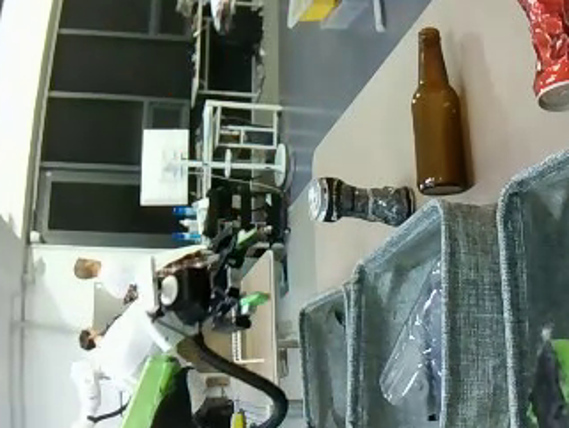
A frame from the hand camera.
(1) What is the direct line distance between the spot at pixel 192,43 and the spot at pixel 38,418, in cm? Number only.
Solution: 373.5
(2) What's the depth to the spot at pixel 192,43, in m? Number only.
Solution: 6.080
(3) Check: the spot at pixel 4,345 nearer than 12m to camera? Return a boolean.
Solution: True
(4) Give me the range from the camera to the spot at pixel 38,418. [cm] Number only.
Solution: 504.4
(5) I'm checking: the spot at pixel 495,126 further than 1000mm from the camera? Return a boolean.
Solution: False
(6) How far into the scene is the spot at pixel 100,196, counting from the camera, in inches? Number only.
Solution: 226.6
